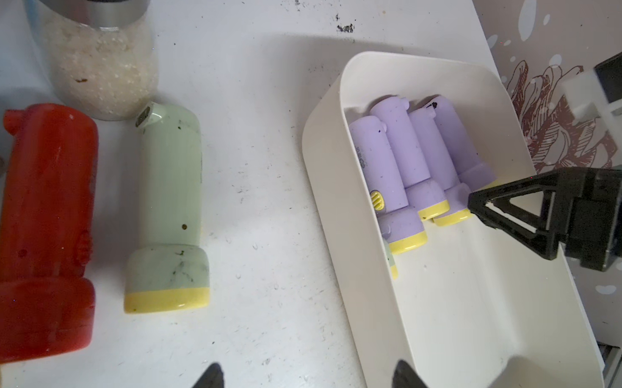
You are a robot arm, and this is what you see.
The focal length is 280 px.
Are the camera and the red torch at x=42, y=226 separated by more than 0.1 m? (yes/no)
Answer:
yes
How far does the camera sit from pixel x=51, y=25? I need it in m.
Answer:
0.14
Not the pixel distance, the real one: how far is the green torch at x=170, y=209 from the red torch at x=42, y=226? I need it in m.
Answer:
0.06
I want to know how far pixel x=121, y=28 is from the camera. I need it in m.
Answer:
0.14
which is deeper the green torch at x=170, y=209 or pixel x=401, y=179
Answer:
pixel x=401, y=179
Determine whether pixel x=147, y=57 or pixel x=513, y=383 is closer to the camera.
Answer:
pixel x=147, y=57
Between pixel x=145, y=66 and pixel x=537, y=244, which is nearer the lens?
Answer:
pixel x=145, y=66
need distance pixel x=145, y=66 to pixel x=513, y=383
I need it in m.
Answer:
0.46
